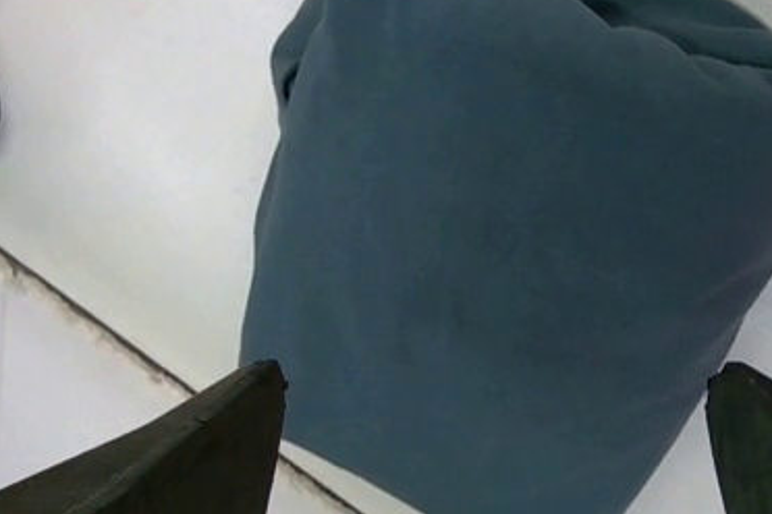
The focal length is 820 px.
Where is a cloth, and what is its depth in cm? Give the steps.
Position in the image: (536, 231)
Edge pixels: (272, 76), (729, 343)
Span in pixels = sqrt((729 - 272)^2 + (343 - 76)^2) = 529 px
True span ≈ 16.6 cm
Distance from the camera = focal length * true span / span in pixels = 820 * 16.6 / 529 = 25.7 cm
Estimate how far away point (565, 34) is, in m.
0.21
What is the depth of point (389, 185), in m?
0.25
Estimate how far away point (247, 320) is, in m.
0.29
